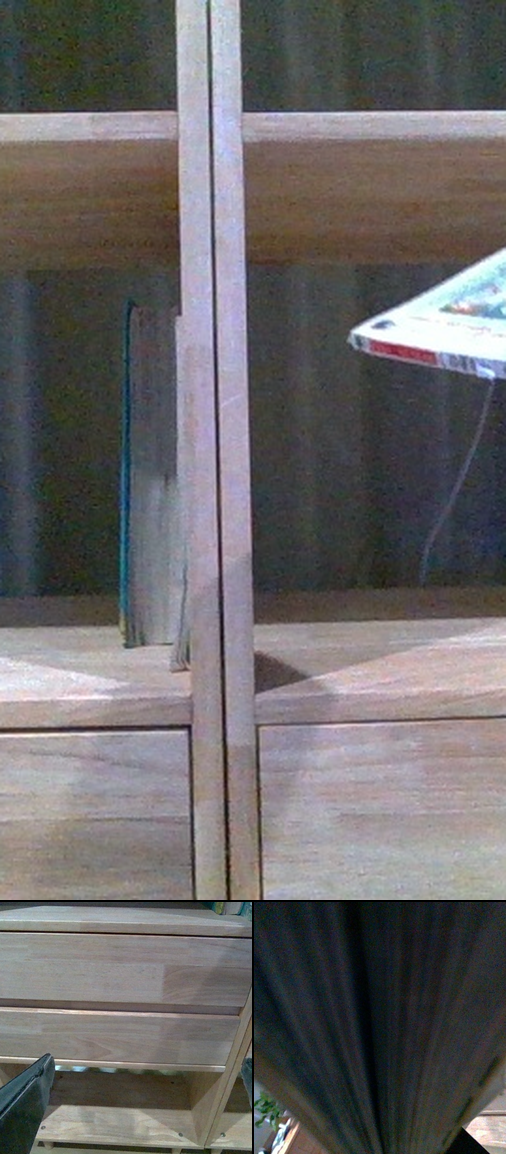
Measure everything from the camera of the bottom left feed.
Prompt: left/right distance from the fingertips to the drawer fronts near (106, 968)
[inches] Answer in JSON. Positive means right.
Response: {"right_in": -1.8}

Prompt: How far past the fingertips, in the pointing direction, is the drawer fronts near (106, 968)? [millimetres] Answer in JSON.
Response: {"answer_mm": 333}

